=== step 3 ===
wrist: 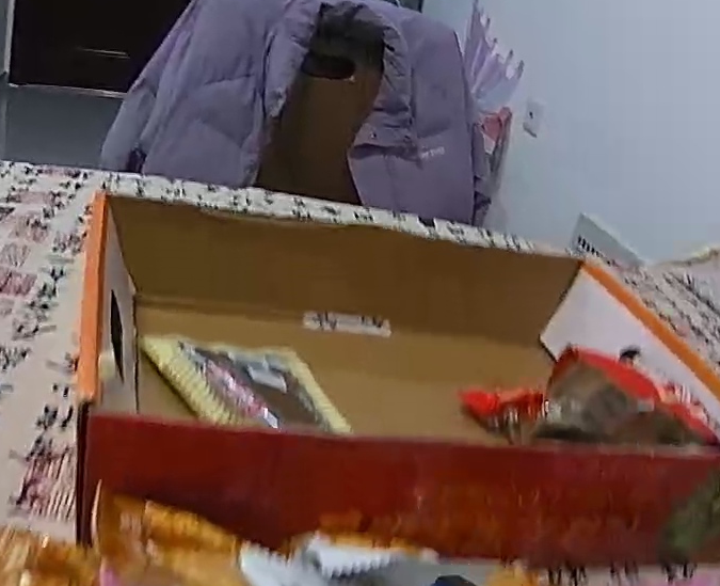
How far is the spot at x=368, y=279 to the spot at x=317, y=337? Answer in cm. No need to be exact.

5 cm

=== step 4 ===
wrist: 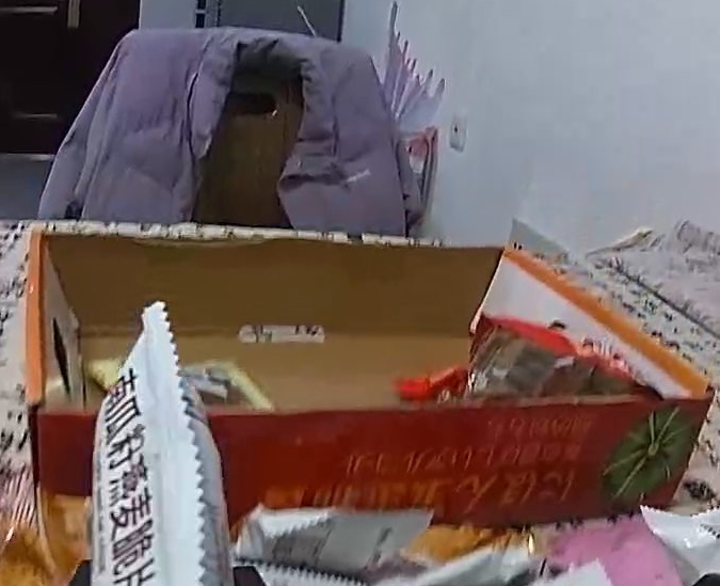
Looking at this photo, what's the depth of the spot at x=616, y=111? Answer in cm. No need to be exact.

145 cm

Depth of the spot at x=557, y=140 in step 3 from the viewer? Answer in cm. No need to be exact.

192 cm

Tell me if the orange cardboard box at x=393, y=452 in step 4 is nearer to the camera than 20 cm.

no

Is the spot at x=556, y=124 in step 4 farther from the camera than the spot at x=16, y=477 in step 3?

yes

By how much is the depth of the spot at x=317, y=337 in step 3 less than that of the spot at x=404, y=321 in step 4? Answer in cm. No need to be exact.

8 cm

